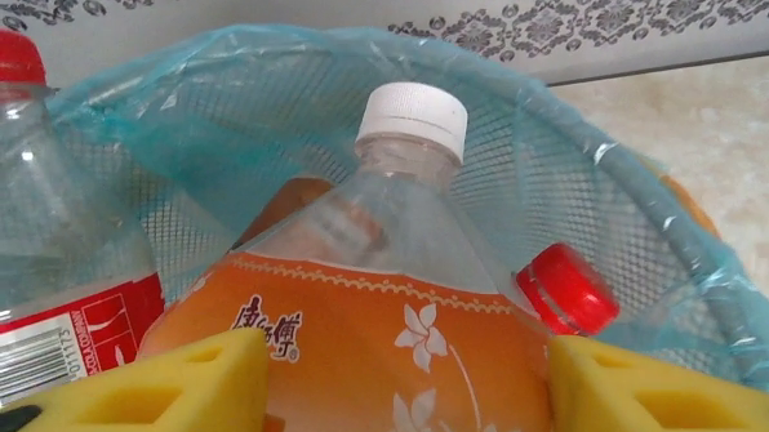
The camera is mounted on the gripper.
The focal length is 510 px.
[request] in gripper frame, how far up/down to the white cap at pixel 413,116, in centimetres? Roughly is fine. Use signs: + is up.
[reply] 3
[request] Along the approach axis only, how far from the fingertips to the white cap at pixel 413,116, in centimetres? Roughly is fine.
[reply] 5
